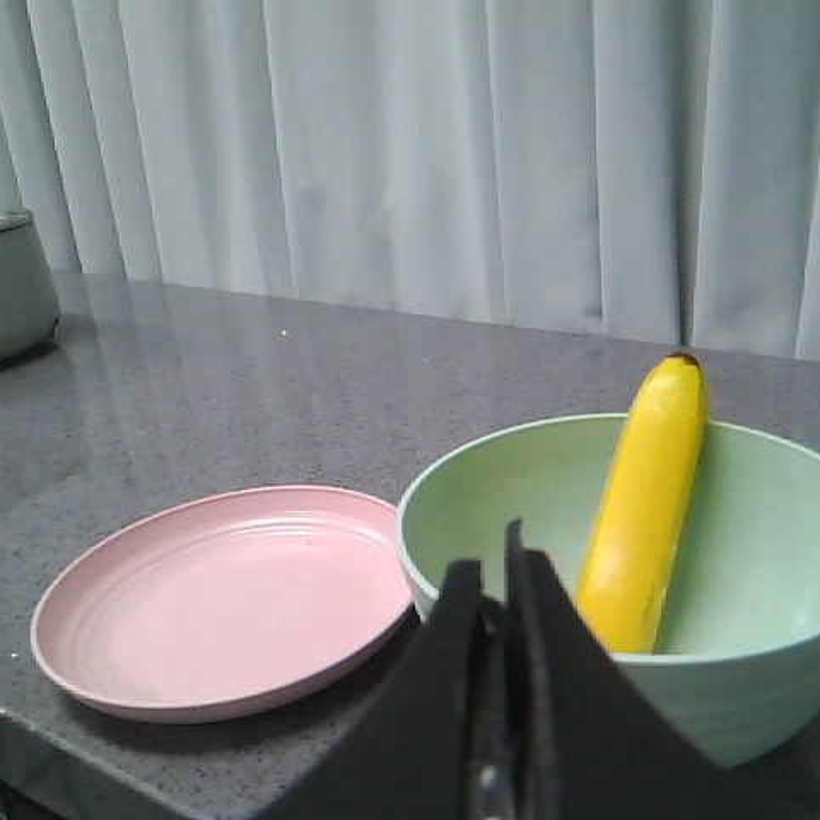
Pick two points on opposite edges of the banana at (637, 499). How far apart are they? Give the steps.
Physical size: about 3.8 cm
Edges: (605, 491), (685, 511)
Apparent size = sqrt((685 - 605)^2 + (511 - 491)^2) = 82 px
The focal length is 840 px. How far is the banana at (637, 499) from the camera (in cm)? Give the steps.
Depth = focal length * physical size / apparent size = 840 * 3.8 / 82 = 38.9 cm
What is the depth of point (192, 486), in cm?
61.5
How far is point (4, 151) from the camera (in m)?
1.347
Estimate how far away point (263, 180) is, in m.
1.069
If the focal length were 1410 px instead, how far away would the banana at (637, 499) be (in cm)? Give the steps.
Depth = focal length * physical size / apparent size = 1410 * 3.8 / 82 = 65.3 cm
